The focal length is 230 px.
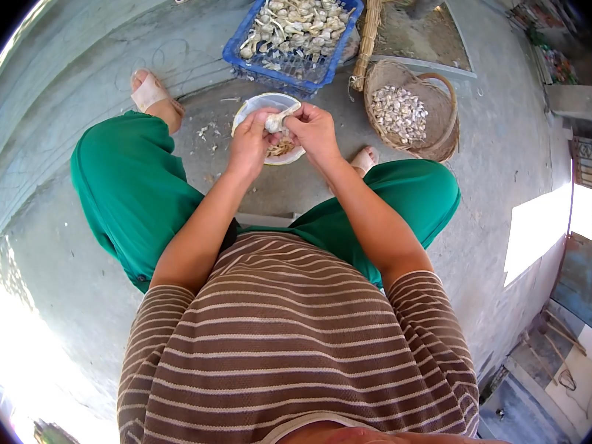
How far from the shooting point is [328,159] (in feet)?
1.134

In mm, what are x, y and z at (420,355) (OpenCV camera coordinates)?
(131, 139, 182)

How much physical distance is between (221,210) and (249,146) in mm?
108

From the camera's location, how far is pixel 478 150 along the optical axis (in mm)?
914

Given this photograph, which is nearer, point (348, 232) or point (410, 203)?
point (410, 203)

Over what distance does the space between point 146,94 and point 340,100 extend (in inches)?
25.54

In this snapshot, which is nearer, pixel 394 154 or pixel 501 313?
pixel 394 154

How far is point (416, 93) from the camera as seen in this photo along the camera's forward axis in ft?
2.436

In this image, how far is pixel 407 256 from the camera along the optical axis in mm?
327

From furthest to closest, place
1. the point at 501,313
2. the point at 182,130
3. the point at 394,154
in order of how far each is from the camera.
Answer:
1. the point at 501,313
2. the point at 394,154
3. the point at 182,130

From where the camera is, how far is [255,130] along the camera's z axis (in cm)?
33.9

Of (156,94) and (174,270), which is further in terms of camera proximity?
(156,94)

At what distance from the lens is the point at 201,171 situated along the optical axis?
0.760m

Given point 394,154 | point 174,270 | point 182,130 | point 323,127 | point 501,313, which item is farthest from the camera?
point 501,313

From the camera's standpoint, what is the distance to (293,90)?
1.860 feet

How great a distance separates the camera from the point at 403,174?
1.312 feet

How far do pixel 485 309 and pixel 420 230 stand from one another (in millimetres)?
1778

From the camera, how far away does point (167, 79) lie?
0.514 meters

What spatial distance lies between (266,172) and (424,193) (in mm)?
556

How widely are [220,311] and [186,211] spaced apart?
0.211 m

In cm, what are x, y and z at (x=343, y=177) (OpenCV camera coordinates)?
(7.3, -6.9, 34.5)

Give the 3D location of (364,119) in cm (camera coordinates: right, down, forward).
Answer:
(25.7, -39.4, 78.2)

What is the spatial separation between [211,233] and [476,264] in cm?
154.9
